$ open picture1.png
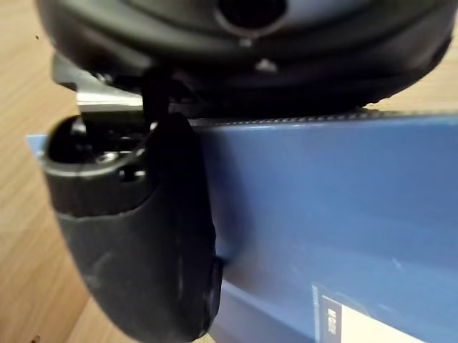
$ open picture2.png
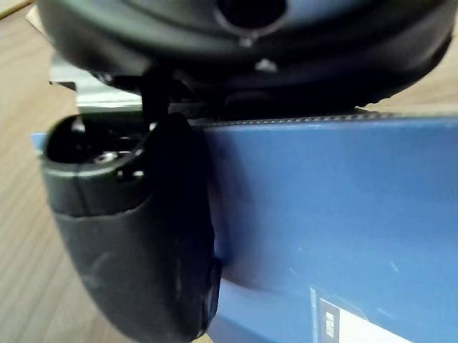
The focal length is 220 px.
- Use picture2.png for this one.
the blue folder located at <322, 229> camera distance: 2.5 inches
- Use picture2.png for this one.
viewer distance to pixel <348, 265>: 2.5 inches
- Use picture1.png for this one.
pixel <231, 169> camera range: 2.9 inches
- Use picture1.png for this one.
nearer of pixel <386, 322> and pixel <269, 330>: pixel <386, 322>
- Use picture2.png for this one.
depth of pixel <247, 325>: 4.1 inches
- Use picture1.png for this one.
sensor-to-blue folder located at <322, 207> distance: 2.4 inches
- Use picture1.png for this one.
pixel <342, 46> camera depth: 1.8 inches
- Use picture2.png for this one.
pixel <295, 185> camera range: 2.5 inches
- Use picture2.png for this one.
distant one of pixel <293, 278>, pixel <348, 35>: pixel <293, 278>
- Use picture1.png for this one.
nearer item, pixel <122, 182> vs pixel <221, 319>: pixel <122, 182>
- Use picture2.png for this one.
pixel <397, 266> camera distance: 2.2 inches
